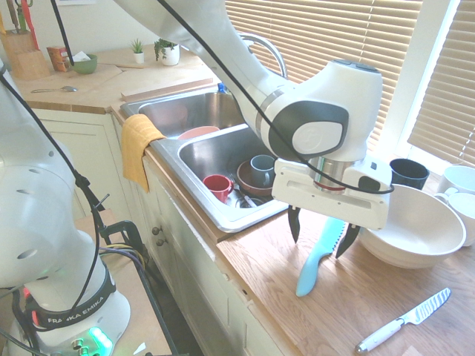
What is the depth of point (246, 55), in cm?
42.3
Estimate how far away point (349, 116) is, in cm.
39.1
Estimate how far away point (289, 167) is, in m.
0.509
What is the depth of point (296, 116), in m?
0.360
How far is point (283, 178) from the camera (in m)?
0.522
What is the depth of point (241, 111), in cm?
47.5
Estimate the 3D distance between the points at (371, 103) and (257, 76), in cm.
16.7
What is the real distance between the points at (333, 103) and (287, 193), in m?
0.204
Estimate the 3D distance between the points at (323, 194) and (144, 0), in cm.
37.9
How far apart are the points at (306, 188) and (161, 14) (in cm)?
34.9
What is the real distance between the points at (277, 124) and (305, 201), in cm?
20.0
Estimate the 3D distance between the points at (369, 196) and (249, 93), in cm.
24.1
